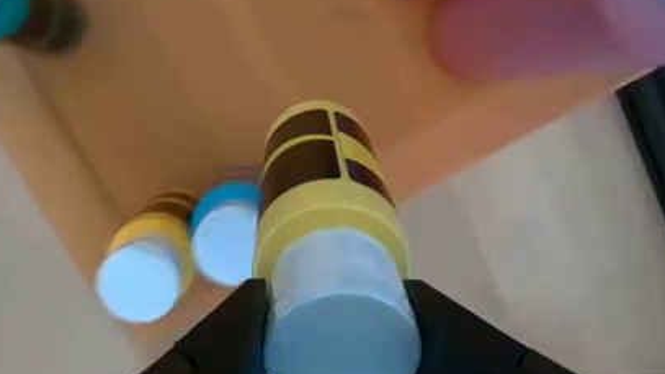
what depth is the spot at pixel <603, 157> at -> That's 29.6 cm.
